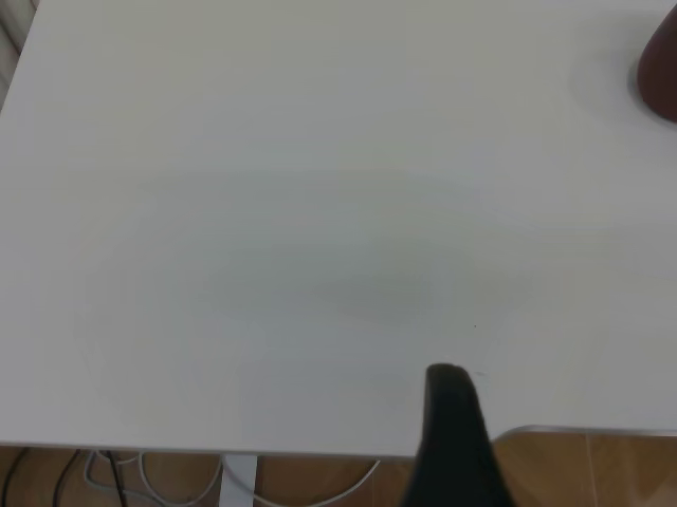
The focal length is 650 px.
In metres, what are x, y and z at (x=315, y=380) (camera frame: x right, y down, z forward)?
(-0.022, 0.088, 0.474)

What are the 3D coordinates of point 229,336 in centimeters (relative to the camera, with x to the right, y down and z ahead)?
(-8.8, 5.7, 49.1)

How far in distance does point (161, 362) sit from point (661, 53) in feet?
1.541

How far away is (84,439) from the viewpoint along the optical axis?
46.1 centimetres

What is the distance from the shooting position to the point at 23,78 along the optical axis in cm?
60.4

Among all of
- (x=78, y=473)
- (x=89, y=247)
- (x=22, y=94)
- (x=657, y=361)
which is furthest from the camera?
(x=78, y=473)

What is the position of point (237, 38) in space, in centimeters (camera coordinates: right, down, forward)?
(-10.2, -21.2, 61.8)

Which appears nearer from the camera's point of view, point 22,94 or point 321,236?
point 321,236

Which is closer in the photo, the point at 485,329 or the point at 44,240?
the point at 485,329

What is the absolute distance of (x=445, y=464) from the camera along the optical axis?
0.299 feet

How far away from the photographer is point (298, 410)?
0.466 m

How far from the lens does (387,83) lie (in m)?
0.589

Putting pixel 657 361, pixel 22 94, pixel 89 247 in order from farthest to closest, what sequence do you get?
pixel 22 94, pixel 89 247, pixel 657 361

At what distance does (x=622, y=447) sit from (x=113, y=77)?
1066mm

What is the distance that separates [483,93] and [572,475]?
0.854 meters

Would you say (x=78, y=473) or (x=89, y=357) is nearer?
(x=89, y=357)

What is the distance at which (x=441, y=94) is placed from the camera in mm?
582

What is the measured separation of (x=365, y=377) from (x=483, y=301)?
0.109 m

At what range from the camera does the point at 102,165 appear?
0.561 metres

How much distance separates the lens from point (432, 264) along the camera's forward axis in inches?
20.15

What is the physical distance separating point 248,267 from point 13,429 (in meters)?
0.202

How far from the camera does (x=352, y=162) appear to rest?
55.5 cm

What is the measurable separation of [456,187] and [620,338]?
0.566ft
